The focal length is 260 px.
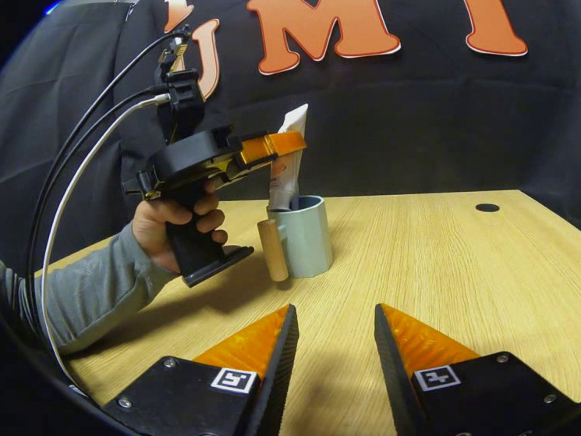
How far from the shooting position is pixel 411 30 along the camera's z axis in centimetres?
34.1

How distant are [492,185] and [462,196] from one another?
0.098 metres

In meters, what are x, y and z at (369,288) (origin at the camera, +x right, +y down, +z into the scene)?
(0.087, 0.093, 0.265)

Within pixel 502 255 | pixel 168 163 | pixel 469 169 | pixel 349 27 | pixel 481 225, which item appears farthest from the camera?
pixel 469 169

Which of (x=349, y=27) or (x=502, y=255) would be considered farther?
(x=349, y=27)

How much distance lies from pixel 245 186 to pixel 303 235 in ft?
1.731

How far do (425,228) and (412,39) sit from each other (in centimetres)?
45.6

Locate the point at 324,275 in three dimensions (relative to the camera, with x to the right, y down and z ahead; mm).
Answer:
(41, 85, 313)

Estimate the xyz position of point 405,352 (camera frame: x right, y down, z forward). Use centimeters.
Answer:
(4.8, 7.0, 8.8)

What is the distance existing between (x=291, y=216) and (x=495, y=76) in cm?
54.5

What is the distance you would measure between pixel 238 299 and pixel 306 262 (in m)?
0.102

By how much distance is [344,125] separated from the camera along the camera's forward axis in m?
0.546

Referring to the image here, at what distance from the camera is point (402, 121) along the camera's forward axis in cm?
48.2

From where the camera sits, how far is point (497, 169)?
431 millimetres

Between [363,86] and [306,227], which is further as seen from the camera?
[363,86]

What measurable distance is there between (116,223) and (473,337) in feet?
3.359

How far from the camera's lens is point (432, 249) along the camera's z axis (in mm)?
308

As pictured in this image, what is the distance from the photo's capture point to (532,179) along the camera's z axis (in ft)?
1.271

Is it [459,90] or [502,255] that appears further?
[459,90]

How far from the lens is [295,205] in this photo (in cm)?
31.1

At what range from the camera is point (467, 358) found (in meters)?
0.070

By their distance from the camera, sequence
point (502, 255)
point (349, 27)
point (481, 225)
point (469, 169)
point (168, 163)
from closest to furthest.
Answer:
point (168, 163)
point (502, 255)
point (481, 225)
point (349, 27)
point (469, 169)

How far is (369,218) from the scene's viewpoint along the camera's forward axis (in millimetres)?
473
